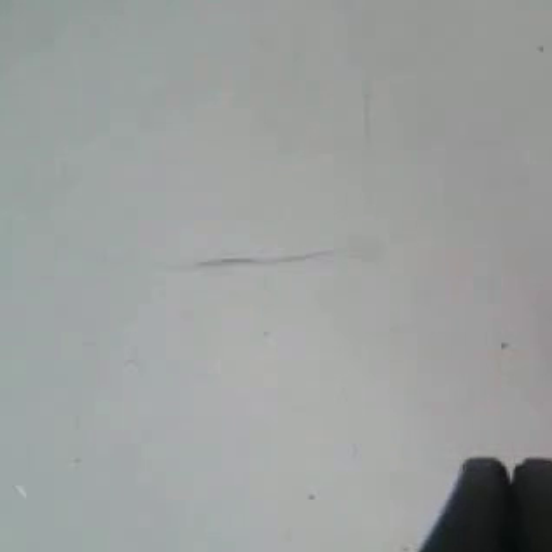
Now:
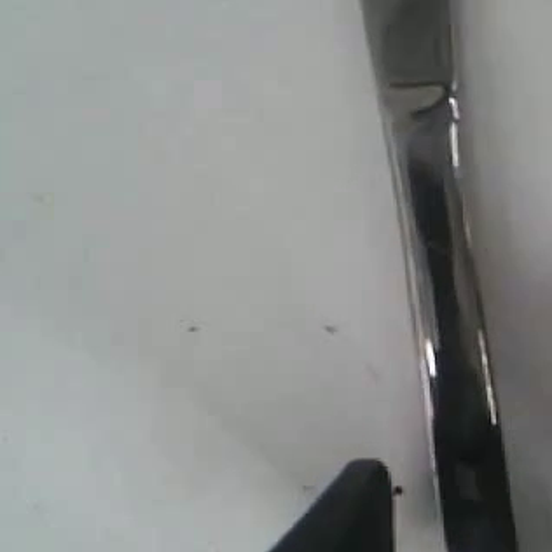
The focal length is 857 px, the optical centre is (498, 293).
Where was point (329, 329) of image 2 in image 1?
out of view
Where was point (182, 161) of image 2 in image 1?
[529, 215]
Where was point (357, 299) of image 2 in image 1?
out of view
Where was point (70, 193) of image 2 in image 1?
[439, 219]
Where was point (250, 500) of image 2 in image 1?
hidden
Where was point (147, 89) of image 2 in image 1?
[518, 156]
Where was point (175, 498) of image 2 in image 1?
[453, 465]
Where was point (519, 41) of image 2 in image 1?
out of view
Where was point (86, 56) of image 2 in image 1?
[479, 120]
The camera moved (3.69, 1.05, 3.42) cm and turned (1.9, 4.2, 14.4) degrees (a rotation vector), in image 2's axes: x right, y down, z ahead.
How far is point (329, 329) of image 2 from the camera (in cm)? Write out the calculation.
In image 1: out of view, so can't triangulate
Depth by eye ≈ 12.8 cm
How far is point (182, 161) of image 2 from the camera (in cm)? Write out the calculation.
In image 1: (529, 215)
Lens distortion: small
Without the rotation = (529, 215) rotated by (-1.9, -4.2, -14.4) degrees = (450, 246)
Parallax in x = 450 - 182 = 268 px
Pixels from centre = 450 - 498 = -48 px
Depth = (focal length * move right - pixels from centre * move ahead) / parallax = (857 * 3.69 - (-48) * 3.42) / 268 = (3162.33 - (-164.16)) / 268 = 3326.49 / 268 = 12.4 cm
